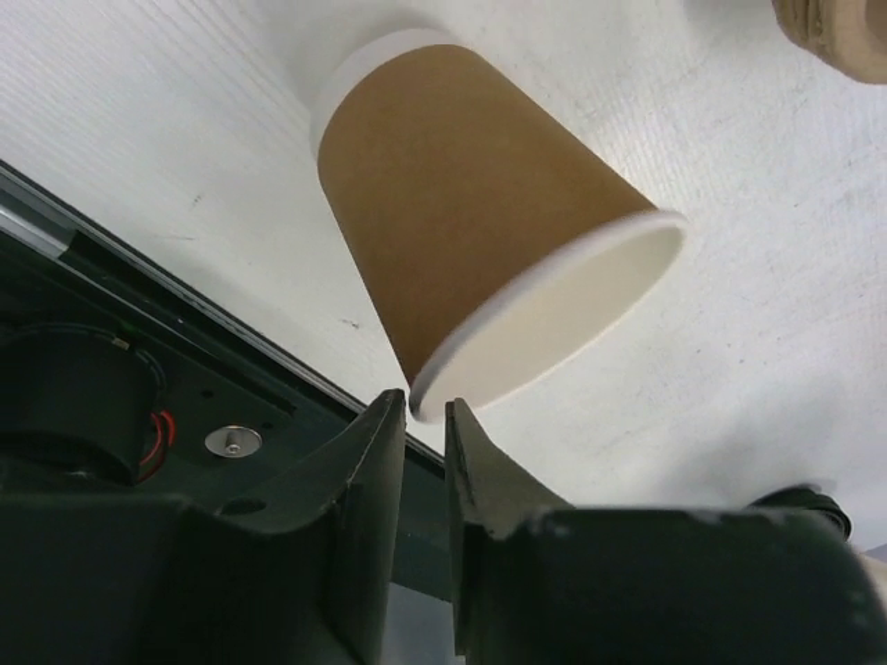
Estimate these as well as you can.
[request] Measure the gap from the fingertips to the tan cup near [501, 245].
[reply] 5.3 cm.
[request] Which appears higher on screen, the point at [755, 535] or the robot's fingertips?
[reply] The robot's fingertips.
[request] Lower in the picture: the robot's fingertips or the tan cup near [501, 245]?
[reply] The robot's fingertips.
